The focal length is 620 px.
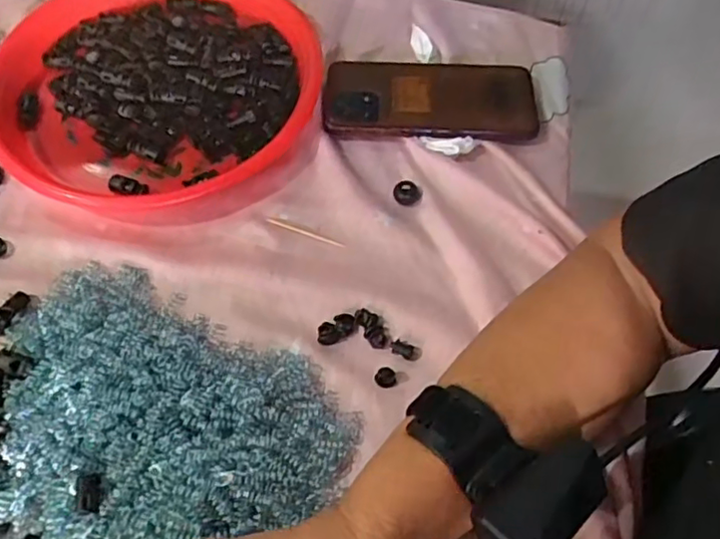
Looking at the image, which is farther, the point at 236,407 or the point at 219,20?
the point at 219,20

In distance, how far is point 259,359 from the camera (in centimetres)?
38.2

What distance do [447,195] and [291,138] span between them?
12.3cm

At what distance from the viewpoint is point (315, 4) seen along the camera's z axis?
52.5 cm

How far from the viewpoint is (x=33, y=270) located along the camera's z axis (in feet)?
1.355

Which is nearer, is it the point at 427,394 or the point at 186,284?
the point at 427,394

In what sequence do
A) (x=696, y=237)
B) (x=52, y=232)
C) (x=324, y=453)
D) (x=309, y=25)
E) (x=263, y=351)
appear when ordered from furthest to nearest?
(x=309, y=25) → (x=52, y=232) → (x=263, y=351) → (x=324, y=453) → (x=696, y=237)

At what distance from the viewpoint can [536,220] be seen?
1.404 ft

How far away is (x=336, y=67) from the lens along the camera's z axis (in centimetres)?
50.5

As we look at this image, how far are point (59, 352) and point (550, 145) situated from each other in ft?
1.237

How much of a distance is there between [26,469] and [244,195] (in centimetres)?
22.0

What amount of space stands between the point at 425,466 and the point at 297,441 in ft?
0.292

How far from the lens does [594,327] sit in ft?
1.074

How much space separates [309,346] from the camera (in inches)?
15.43

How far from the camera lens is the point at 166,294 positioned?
0.408 m

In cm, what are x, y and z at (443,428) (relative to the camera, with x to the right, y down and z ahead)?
(4.0, 7.7, 29.9)

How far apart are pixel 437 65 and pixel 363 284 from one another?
0.691ft

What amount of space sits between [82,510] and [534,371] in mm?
244

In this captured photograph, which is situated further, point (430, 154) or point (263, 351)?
point (430, 154)

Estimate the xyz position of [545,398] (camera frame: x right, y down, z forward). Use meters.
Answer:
(0.095, 0.066, 0.317)

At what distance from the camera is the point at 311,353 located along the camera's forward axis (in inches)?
15.34

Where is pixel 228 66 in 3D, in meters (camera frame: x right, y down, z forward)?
(-0.105, -0.163, 0.492)

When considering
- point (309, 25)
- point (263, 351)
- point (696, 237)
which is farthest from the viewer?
point (309, 25)
